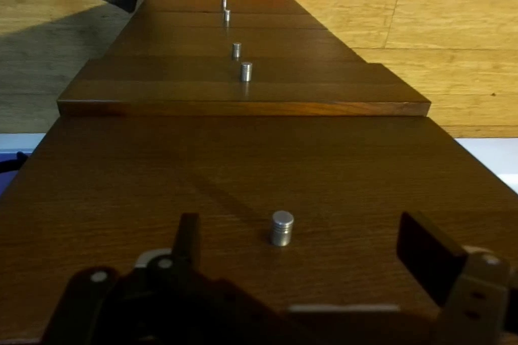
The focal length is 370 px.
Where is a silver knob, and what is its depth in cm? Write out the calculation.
Position in the image: (282, 217)
Edge pixels: (280, 246), (283, 210)
Span in pixels = sqrt((283 - 280)^2 + (246 - 210)^2) = 36 px
True span ≈ 2.0 cm
Depth = focal length * true span / span in pixels = 370 * 2.0 / 36 = 20.6 cm
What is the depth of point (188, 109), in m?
0.343
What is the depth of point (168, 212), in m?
0.228
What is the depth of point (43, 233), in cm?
20.9
